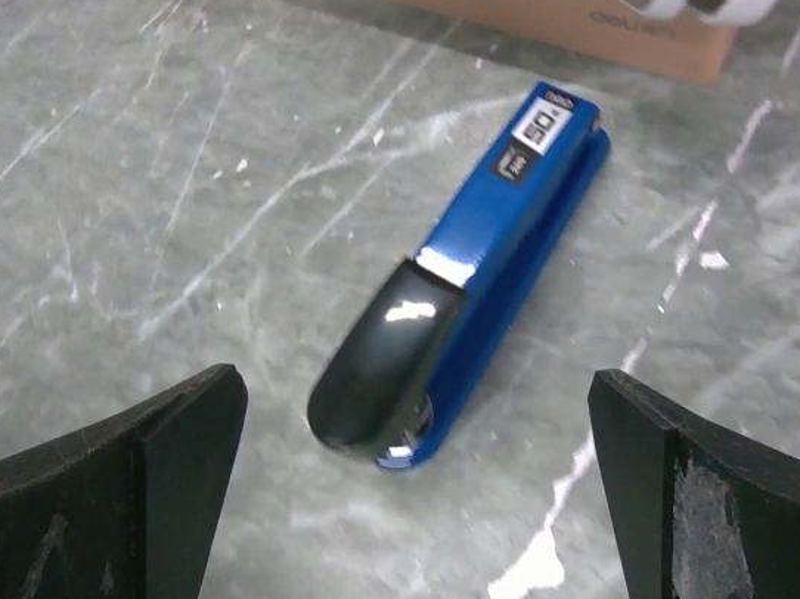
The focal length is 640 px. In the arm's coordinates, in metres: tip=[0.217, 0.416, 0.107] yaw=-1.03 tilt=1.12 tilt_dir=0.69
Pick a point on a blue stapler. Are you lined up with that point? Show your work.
Blue stapler: at (403, 371)
Spot straight below the gripper: (501, 414)
Gap right in the image: about -0.016 m
Gap up in the image: about 0.010 m
Image right, in the arm's axes = (cos(yaw), sin(yaw)) = (cos(-1.03), sin(-1.03)) = (0.515, -0.857)
Image up, in the arm's axes = (-sin(yaw), cos(yaw)) = (0.857, 0.515)
Move = gap right * image right + gap up * image up = -0.016 * (0.515, -0.857) + 0.010 * (0.857, 0.515) = (0.000, 0.019) m
New position = tip + move = (0.217, 0.416) + (0.000, 0.019) = (0.217, 0.435) m
Distance to move = sqrt(0.000^2 + 0.019^2) = 0.019 m
Lined up (within 0.02 m)? 0.019 < 0.02, so yes
